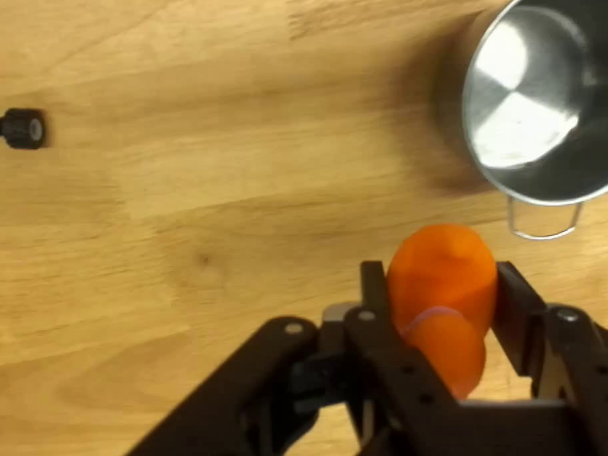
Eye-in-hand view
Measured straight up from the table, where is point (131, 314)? 0.0 centimeters
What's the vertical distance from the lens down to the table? 27.9 centimeters
